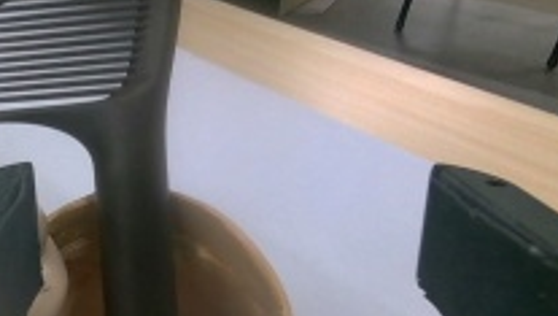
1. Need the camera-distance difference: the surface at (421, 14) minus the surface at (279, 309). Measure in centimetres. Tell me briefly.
It's 184.4 cm farther away.
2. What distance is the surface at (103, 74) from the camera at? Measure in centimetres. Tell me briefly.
The surface at (103, 74) sits about 13.7 cm away.
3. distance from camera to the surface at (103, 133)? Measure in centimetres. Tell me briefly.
I'd say 13.4 cm.
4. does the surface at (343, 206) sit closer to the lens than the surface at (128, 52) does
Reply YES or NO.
NO.
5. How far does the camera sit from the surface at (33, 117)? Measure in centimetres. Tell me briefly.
Maybe 13.8 cm.
